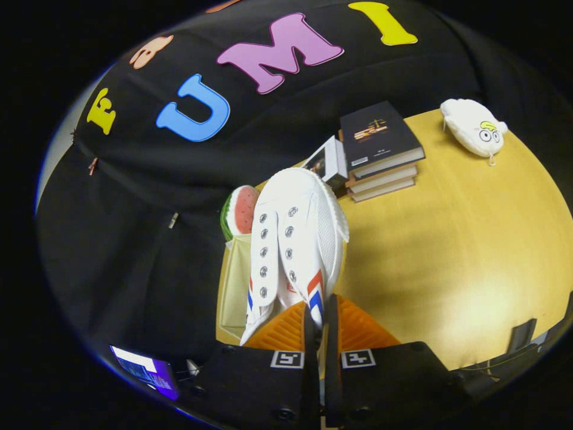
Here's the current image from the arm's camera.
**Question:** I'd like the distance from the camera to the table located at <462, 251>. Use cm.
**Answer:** 24.6 cm.

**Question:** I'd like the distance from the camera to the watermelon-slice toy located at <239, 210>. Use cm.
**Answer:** 70.3 cm.

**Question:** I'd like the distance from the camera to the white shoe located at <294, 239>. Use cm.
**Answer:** 14.8 cm.

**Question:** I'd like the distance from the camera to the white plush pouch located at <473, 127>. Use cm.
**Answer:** 23.2 cm.

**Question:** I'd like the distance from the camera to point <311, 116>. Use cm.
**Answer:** 65.8 cm.

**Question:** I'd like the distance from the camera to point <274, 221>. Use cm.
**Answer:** 16.6 cm.

